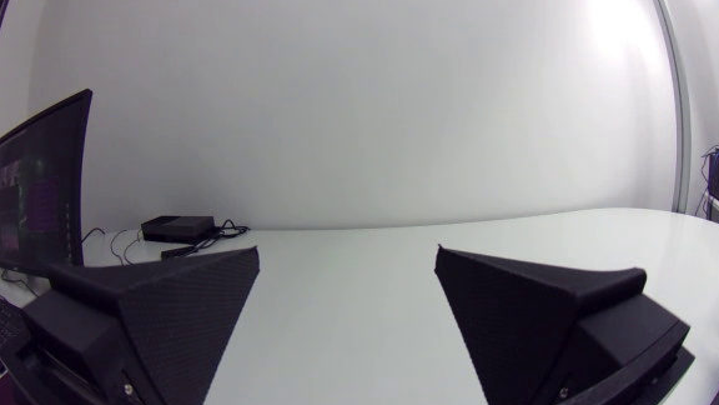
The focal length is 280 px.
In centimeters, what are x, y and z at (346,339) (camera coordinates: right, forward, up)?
(-1.5, 34.7, -18.2)

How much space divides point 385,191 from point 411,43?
41.8cm

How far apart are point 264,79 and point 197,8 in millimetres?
385

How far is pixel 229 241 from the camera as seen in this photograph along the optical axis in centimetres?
73.3

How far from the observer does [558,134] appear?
70.5 cm

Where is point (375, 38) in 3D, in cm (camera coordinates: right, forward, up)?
(4.7, 67.3, 43.9)

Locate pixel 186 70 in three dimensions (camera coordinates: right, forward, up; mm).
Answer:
(-549, 708, 411)

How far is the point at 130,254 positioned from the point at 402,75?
91.5cm

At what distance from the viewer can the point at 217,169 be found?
2.584ft

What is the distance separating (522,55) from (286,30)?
0.696 meters

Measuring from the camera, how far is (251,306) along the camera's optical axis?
0.425 meters

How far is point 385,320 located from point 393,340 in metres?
0.047

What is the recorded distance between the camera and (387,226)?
31.67 inches

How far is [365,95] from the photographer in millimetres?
715

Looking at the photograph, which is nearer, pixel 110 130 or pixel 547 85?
pixel 547 85

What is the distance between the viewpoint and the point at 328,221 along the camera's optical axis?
810mm

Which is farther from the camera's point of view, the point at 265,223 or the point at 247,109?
the point at 265,223

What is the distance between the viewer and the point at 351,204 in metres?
0.793

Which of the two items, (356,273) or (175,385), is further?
(356,273)

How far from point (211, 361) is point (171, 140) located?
0.935 meters

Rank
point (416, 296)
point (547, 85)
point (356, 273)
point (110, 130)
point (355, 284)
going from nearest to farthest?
point (416, 296) < point (355, 284) < point (356, 273) < point (547, 85) < point (110, 130)

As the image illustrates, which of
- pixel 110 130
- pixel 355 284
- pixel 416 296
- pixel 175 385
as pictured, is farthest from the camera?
pixel 110 130

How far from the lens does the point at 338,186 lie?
78.2 centimetres
